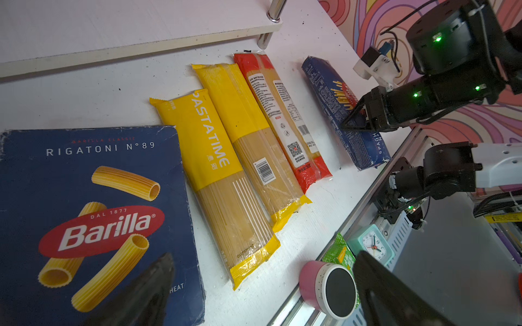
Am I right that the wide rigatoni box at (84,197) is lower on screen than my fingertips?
no
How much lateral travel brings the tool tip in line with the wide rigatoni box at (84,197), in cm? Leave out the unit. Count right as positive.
-16
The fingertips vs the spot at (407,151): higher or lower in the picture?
lower
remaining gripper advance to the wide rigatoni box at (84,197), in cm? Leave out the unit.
8
